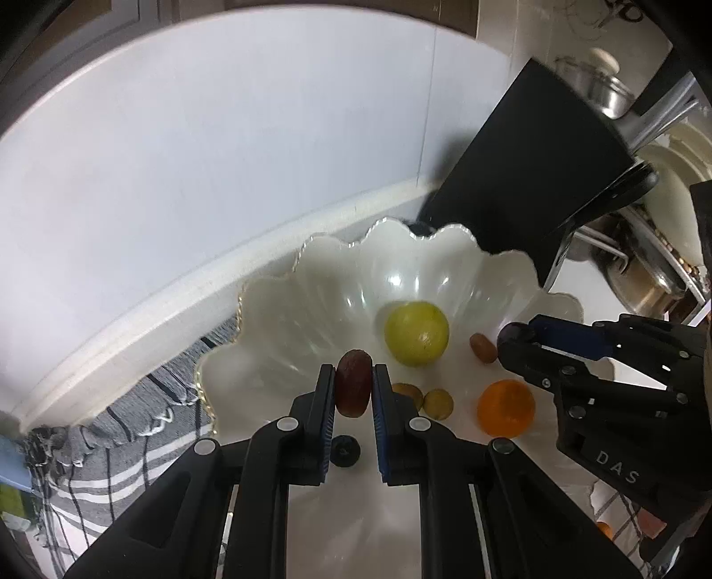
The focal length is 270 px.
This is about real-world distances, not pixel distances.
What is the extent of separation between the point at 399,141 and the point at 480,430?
275 mm

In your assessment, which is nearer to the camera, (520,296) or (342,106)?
(342,106)

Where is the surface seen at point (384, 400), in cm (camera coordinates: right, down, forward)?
(1.1, 3.5, 9.4)

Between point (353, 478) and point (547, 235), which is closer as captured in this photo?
point (353, 478)

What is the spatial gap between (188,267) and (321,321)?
120mm

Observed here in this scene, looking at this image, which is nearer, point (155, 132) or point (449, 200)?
point (155, 132)

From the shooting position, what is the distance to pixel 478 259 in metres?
0.22

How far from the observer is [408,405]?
0.09 m

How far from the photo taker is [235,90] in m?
0.12

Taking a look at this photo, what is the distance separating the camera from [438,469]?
0.193 feet

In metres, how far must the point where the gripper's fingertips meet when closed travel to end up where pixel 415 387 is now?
0.07

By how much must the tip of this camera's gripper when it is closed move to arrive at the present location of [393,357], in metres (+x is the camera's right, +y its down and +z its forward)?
(0.032, 0.007, 0.076)

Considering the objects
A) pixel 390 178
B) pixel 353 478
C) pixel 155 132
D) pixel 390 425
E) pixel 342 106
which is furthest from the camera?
pixel 390 178

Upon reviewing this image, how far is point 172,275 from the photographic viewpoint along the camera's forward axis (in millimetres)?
188

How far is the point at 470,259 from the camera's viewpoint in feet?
0.72

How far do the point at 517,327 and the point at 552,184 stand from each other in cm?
11.9

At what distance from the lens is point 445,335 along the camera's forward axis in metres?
0.19

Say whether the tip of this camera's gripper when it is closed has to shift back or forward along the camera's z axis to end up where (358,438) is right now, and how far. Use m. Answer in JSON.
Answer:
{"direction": "forward", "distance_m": 0.043}

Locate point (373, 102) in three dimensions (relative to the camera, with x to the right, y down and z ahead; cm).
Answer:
(1.8, -17.5, 19.2)

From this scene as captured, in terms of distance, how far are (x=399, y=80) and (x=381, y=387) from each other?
0.821 ft

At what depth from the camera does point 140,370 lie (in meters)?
0.19

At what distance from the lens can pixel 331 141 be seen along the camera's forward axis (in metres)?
0.20

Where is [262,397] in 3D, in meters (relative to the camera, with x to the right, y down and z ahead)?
(-0.059, 0.062, 0.165)

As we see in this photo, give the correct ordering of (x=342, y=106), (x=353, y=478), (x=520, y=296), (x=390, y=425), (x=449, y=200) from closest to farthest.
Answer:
(x=390, y=425)
(x=353, y=478)
(x=342, y=106)
(x=520, y=296)
(x=449, y=200)

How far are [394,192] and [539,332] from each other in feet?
0.70

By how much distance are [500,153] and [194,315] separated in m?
0.29

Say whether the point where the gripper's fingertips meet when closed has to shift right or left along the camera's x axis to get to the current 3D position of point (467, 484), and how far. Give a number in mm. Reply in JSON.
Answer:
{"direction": "right", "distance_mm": 28}
